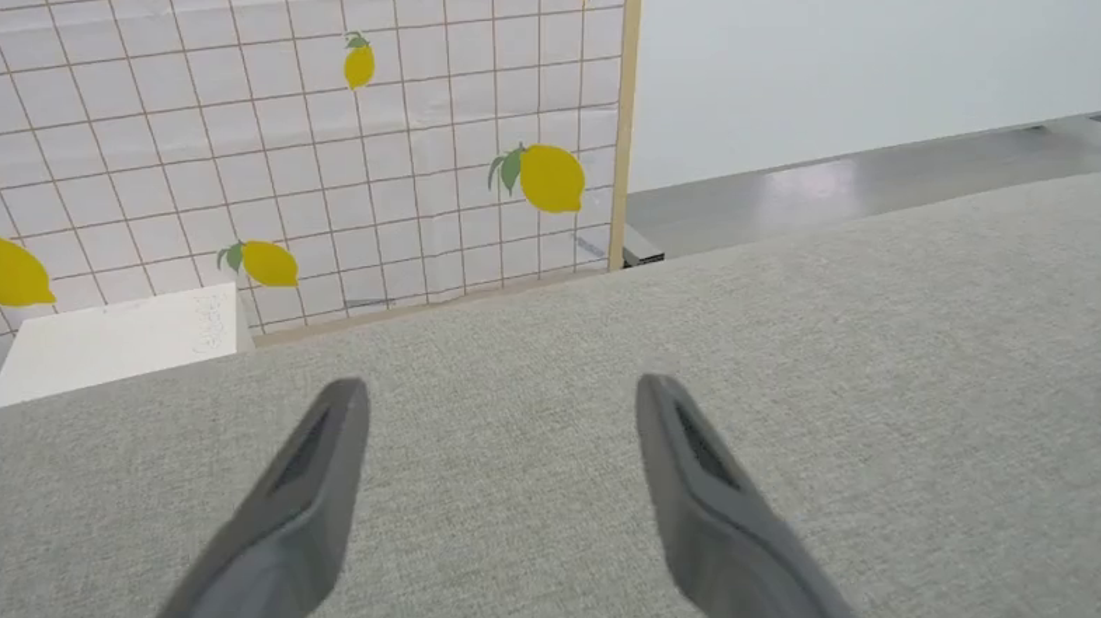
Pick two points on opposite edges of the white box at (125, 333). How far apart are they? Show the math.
Actual size ~ 23.0 cm
Edge pixels: (3, 363), (241, 306)
Size in pixels = sqrt((241 - 3)**2 + (363 - 306)**2) = 245 px
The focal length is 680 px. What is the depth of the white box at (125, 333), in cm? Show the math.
Distance = focal length * actual size / size in pixels = 680 * 23.0 / 245 = 63.8 cm
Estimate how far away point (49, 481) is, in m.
0.21
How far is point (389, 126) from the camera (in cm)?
71.2
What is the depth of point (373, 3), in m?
0.64
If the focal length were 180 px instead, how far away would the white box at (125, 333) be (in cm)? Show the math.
Distance = focal length * actual size / size in pixels = 180 * 23.0 / 245 = 16.9 cm
